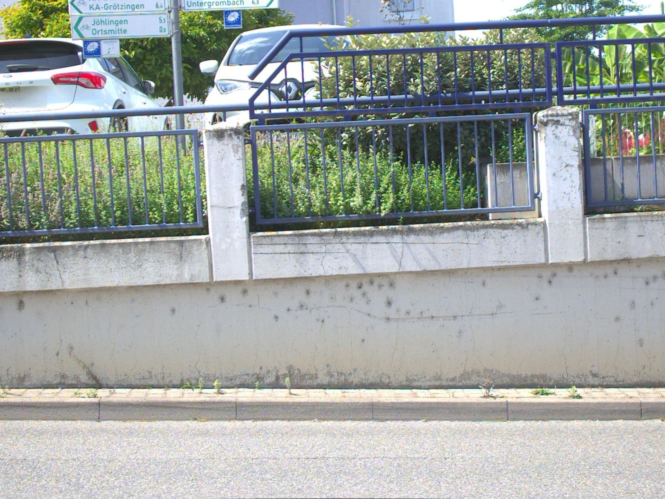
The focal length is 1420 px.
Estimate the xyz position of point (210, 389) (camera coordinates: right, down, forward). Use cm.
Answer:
(-93, 106, 1087)

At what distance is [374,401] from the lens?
10.6 meters

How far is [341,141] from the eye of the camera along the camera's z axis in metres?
12.1

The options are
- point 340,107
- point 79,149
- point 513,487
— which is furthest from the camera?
point 79,149

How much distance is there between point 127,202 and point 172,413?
1731mm

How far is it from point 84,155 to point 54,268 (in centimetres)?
158

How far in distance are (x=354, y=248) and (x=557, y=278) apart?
1.59m

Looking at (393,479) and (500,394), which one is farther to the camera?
(500,394)

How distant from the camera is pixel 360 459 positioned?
29.4 ft

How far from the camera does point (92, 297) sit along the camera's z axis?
10883mm

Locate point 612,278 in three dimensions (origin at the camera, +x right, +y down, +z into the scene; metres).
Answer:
(2.15, 0.22, 10.95)

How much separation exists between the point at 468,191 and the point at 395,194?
0.63 metres

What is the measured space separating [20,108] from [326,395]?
454 centimetres

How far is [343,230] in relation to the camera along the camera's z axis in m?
11.1

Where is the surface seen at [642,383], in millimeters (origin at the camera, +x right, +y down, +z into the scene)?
(2394, 1028, 11001)

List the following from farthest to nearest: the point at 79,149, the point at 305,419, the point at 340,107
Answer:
the point at 79,149 → the point at 340,107 → the point at 305,419

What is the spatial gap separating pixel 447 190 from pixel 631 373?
2.00 m

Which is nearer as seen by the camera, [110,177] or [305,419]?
[305,419]

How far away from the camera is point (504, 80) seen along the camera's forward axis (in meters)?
11.4

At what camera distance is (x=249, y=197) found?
10718 millimetres

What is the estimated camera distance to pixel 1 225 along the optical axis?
11016 millimetres

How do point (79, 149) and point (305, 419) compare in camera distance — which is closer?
point (305, 419)

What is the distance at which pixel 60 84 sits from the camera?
13317 mm
